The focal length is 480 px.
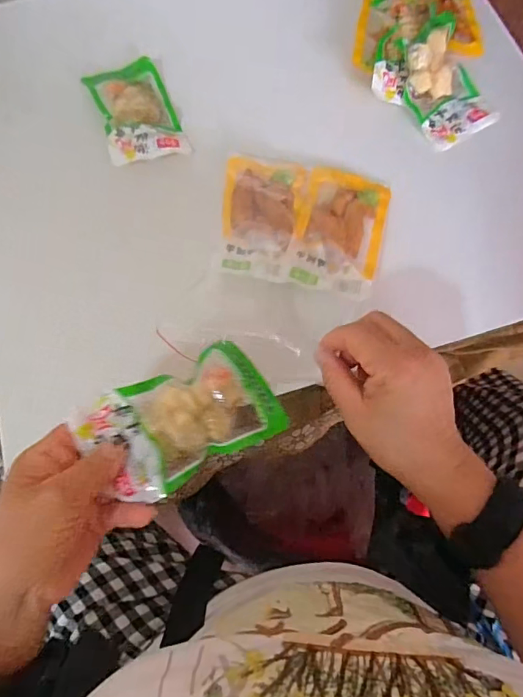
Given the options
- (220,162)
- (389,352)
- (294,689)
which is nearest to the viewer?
(294,689)

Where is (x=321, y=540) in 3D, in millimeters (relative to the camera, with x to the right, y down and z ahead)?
(86, 277, 697)

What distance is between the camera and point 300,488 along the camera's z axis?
69.9 centimetres

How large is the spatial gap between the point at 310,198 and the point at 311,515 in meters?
0.452

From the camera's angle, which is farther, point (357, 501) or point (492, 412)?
point (357, 501)

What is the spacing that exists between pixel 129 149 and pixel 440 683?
48.2cm

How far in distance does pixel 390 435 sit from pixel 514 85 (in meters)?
0.429

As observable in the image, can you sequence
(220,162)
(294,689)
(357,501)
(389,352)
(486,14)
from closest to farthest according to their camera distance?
(294,689) → (389,352) → (220,162) → (486,14) → (357,501)

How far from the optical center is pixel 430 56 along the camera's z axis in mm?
486

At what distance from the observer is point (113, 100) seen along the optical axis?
495mm

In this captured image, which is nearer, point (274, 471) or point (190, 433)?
point (190, 433)

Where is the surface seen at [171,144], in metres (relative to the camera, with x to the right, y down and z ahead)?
(-0.091, -0.206, 0.489)

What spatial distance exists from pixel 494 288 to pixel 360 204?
0.147m

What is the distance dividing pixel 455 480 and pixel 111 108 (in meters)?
0.468

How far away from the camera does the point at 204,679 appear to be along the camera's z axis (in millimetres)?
217

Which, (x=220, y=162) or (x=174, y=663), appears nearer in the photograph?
(x=174, y=663)

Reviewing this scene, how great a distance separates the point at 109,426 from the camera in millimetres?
314

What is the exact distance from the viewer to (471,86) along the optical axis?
509 millimetres

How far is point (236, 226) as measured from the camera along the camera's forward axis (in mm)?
461

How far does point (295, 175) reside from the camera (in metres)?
0.477

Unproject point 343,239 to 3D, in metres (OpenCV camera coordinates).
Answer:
(0.076, -0.101, 0.447)

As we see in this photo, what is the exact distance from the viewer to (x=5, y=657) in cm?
26.0

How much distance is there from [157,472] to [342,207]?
0.974 feet
